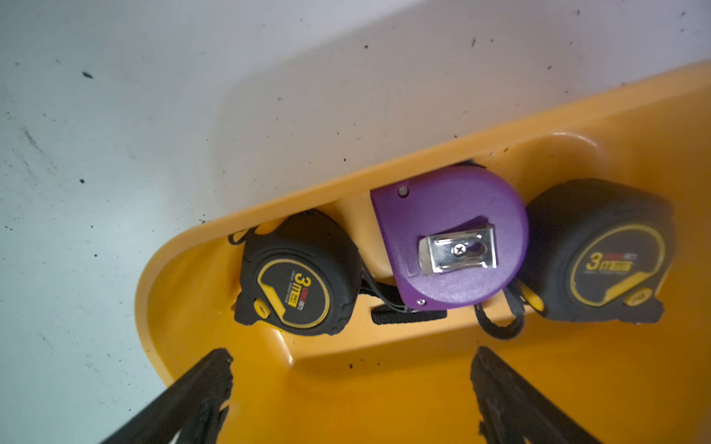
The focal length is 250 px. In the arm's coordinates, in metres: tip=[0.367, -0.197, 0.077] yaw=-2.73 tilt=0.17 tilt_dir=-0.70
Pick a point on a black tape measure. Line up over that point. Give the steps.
Black tape measure: pixel (601, 242)
Where the gripper would land: (355, 310)
Error right in the image ~ 0.102 m
Error up in the image ~ 0.036 m
Image right, in the arm's axes = (cos(yaw), sin(yaw)) = (cos(-2.73), sin(-2.73)) = (-0.916, -0.400)
Image up, in the arm's axes = (-sin(yaw), cos(yaw)) = (0.400, -0.916)
Move = error right * image right + error up * image up = 0.102 * (-0.916, -0.400) + 0.036 * (0.400, -0.916) = (-0.079, -0.074) m
Target = tip + move = (0.367, -0.197) + (-0.079, -0.074) = (0.288, -0.271) m
Length of the move = sqrt((-0.079)**2 + (-0.074)**2) = 0.108 m
Lined up before moving (within 0.02 m)? 0.108 >= 0.02, so no
